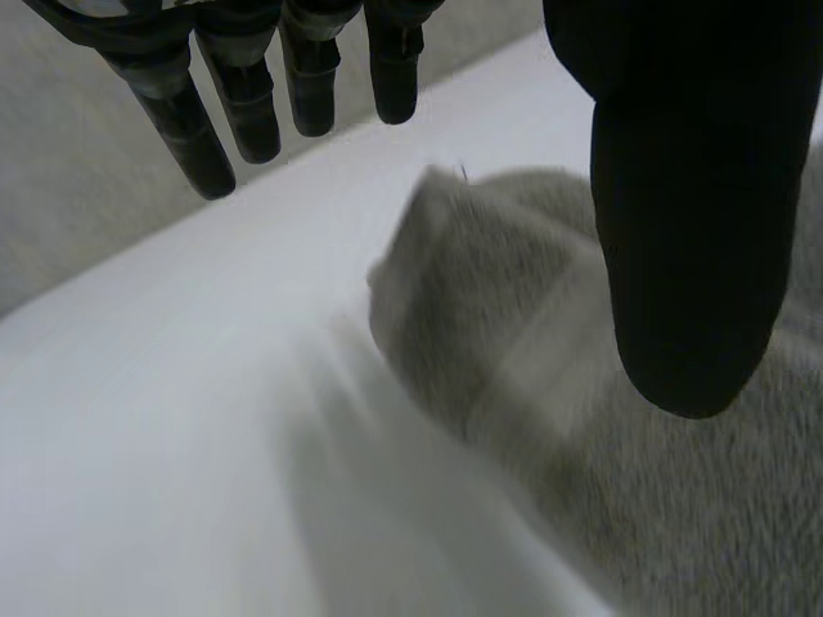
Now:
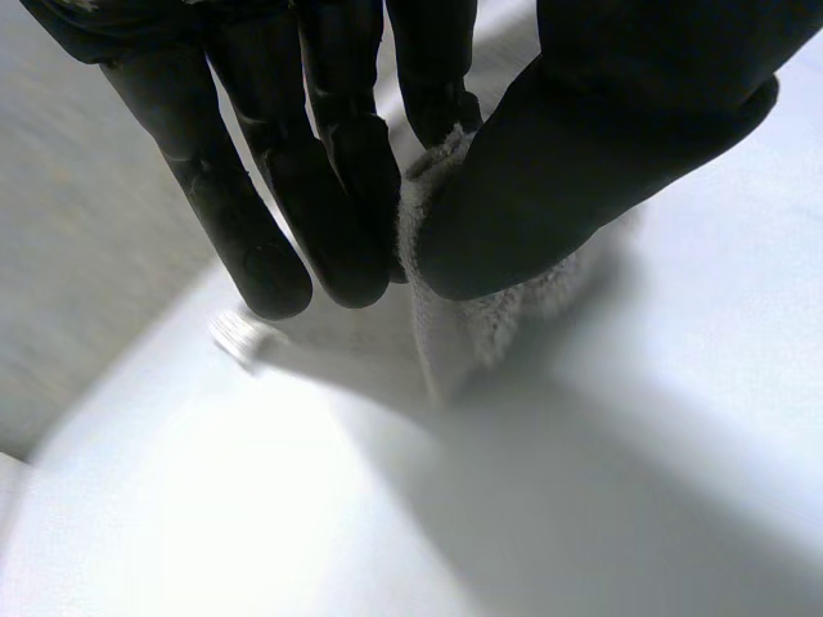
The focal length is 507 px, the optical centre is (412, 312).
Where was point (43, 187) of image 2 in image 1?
[78, 64]
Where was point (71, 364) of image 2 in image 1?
[54, 251]
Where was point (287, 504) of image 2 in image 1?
[254, 484]
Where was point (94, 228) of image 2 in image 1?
[118, 123]
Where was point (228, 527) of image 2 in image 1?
[187, 486]
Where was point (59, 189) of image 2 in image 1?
[94, 72]
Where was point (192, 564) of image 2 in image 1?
[141, 512]
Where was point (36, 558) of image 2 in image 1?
out of view
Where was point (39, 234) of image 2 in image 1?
[60, 111]
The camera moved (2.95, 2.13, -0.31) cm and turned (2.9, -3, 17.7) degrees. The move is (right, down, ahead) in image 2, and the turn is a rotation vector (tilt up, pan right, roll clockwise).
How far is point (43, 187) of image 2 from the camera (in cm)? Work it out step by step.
Match in image 1: (78, 64)
Lens distortion: small
Corrected for the turn = (78, 64) rotated by (-2.9, 3, -17.7) degrees = (68, 205)
Shift in x = 68 - 43 = 25 px
Pixels from centre = 68 - 412 = -344 px
Depth = (focal length * move right - pixels from centre * move ahead) / shift = (507 * 2.95 - (-344) * (-0.31)) / 25 = (1495.65 - 106.64) / 25 = 1389.01 / 25 = 55.6 cm
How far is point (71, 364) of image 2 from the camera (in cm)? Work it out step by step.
Match in image 1: (54, 251)
Lens distortion: small
Corrected for the turn = (54, 251) rotated by (-2.9, 3, -17.7) degrees = (94, 382)
Shift in x = 94 - 71 = 23 px
Pixels from centre = 94 - 412 = -318 px
Depth = (focal length * move right - pixels from centre * move ahead) / shift = (507 * 2.95 - (-318) * (-0.31)) / 23 = (1495.65 - 98.58) / 23 = 1397.07 / 23 = 60.7 cm
